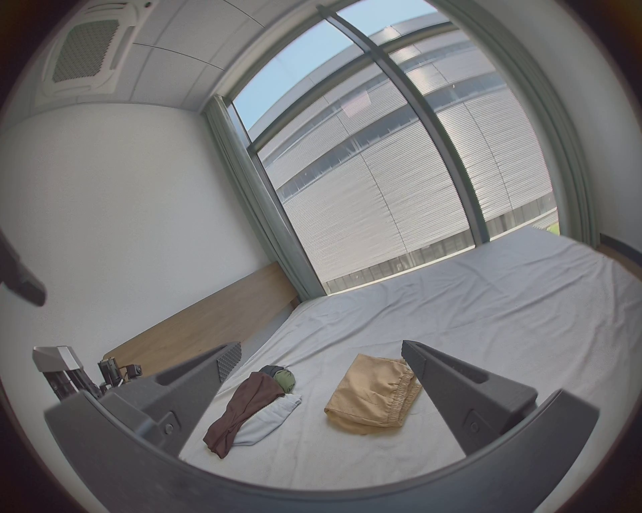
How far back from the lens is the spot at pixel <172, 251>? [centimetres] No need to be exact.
94 centimetres
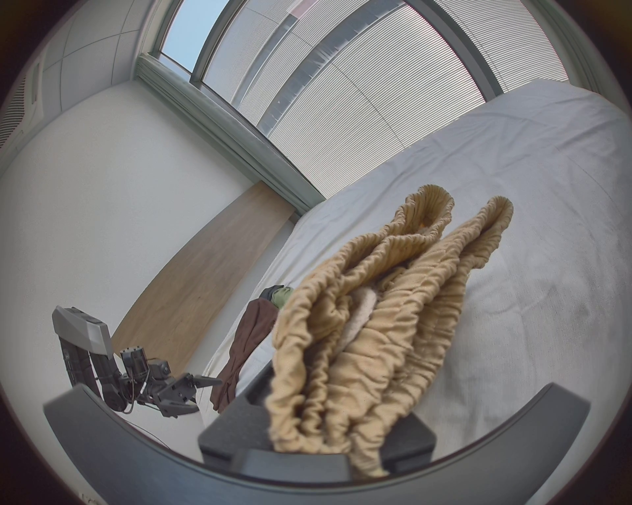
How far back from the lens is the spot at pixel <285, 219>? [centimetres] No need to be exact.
134 centimetres
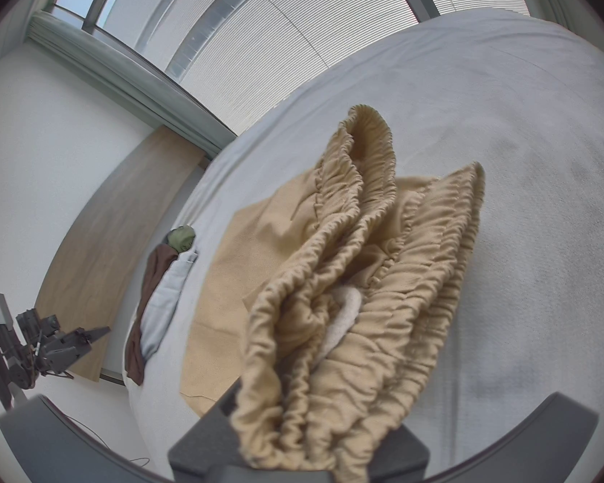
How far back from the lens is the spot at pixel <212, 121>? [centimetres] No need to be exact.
103 centimetres
